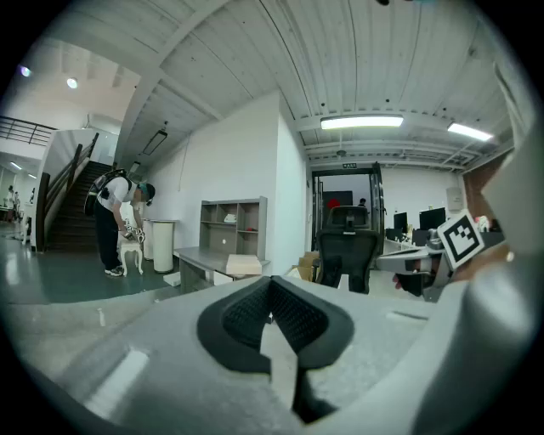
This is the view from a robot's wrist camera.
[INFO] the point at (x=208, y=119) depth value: 187.1cm
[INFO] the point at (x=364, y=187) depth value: 355.3cm
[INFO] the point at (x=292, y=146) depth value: 175.9cm
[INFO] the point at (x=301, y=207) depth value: 217.5cm
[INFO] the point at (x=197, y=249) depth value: 136.5cm
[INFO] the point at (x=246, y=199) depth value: 125.1cm
